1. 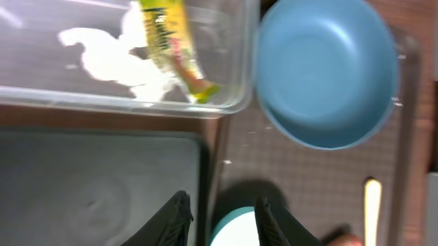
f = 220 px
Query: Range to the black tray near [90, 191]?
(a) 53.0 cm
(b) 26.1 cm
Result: (b)
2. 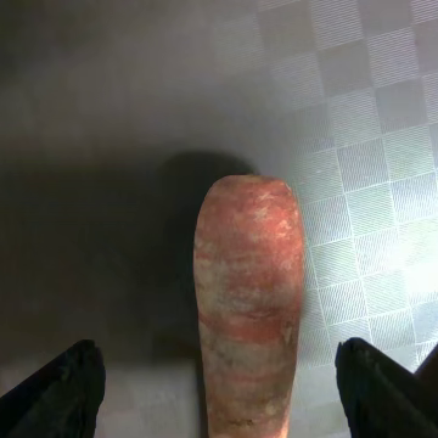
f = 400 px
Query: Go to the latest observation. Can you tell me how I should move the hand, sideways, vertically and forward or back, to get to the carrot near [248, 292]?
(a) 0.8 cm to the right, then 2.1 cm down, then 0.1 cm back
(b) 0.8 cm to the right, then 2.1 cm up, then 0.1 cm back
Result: (b)
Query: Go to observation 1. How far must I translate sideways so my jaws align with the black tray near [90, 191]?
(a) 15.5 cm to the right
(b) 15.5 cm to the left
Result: (b)
